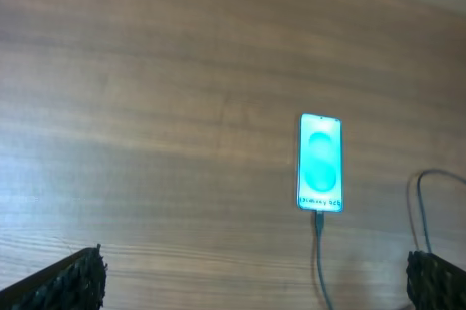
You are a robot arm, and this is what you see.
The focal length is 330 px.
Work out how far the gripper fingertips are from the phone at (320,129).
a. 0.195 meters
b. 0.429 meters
b.
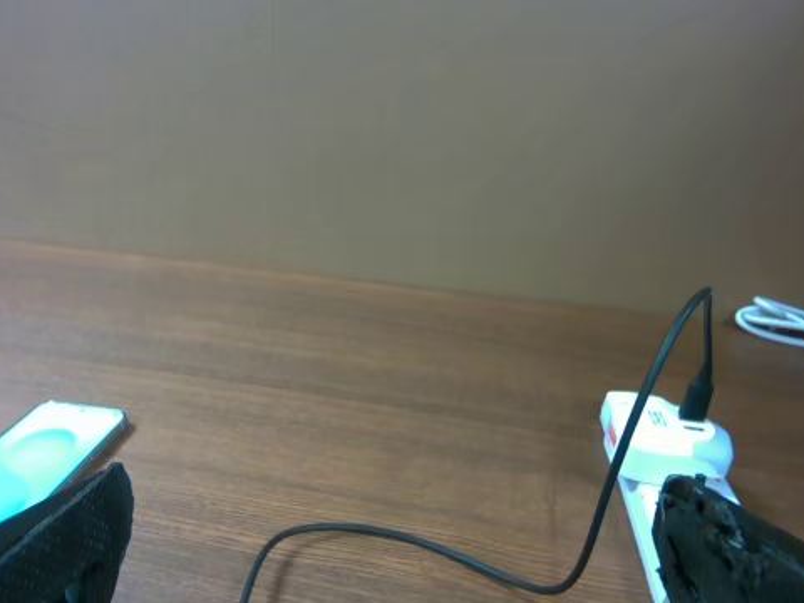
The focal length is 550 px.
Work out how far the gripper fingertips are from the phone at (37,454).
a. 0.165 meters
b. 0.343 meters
b.
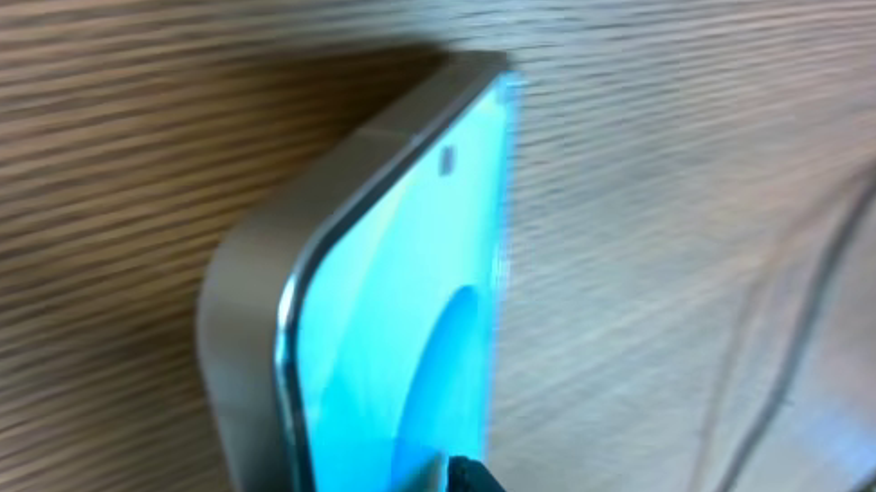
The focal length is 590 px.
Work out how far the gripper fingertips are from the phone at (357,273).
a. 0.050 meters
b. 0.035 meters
a.
